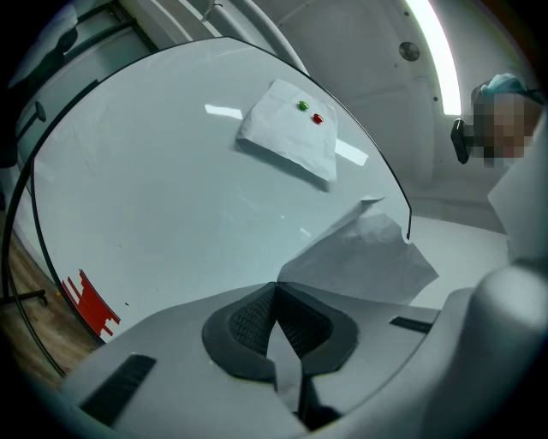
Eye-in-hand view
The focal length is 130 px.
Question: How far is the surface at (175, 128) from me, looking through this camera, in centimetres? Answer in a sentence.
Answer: I'd estimate 16 centimeters.

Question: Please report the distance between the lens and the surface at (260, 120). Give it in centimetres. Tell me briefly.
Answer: 21 centimeters.

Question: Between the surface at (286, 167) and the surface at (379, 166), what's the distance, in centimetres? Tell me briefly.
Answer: Estimated: 40 centimeters.

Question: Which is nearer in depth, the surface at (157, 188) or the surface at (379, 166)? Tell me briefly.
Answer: The surface at (157, 188).

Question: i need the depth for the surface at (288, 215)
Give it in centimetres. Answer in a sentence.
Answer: I'd say 21 centimeters.

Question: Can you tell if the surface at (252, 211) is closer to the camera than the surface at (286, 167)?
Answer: Yes.

